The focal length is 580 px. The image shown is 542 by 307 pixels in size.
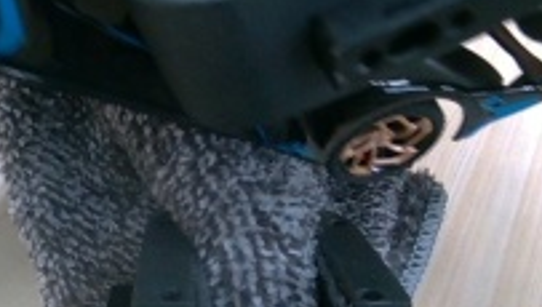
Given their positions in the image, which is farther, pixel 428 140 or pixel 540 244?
pixel 540 244

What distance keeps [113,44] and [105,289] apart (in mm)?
55

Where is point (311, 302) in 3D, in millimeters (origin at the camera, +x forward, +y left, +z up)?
(80, -5, -21)

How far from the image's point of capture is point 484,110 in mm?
104

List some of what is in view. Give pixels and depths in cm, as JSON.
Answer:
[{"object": "gold-spoked wheel", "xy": [388, 142], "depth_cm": 10.3}, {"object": "grey towelling cloth", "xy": [238, 212], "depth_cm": 8.3}]

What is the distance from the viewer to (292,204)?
0.287 feet

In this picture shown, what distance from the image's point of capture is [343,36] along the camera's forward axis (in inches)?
2.51

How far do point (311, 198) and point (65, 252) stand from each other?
0.048 m

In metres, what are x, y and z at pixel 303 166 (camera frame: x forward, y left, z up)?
(0.092, -0.005, -0.002)

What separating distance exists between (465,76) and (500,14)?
0.082 ft

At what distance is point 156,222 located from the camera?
9.2cm

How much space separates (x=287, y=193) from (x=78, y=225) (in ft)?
0.138

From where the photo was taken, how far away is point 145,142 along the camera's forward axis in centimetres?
9.4

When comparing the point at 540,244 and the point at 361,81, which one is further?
the point at 540,244

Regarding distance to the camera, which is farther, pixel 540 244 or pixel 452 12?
pixel 540 244

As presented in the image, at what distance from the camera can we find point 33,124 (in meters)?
0.105

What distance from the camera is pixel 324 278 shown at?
3.19 inches

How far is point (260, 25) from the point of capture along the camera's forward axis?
0.063 meters
